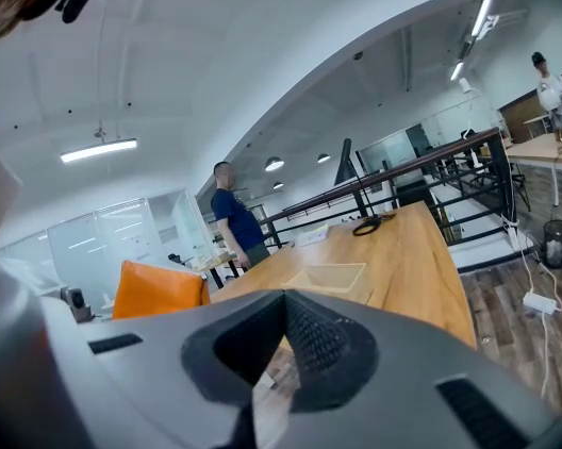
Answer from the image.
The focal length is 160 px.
- the spot at pixel (204,160) depth from viewpoint: 2.8 metres.
- depth reading for the spot at pixel (293,188): 7.2 metres.
- more distant of the spot at pixel (283,67) / the spot at pixel (357,140): The spot at pixel (357,140).
- real distance the spot at pixel (315,185) to the spot at pixel (293,188): 1.0 metres.
- farther target (the spot at pixel (213,127), the spot at pixel (408,99)): The spot at pixel (408,99).
- estimated 3D distance, the spot at pixel (213,127) to the spot at pixel (357,140): 5.7 metres.
- camera range to the spot at pixel (315,185): 7.1 metres.
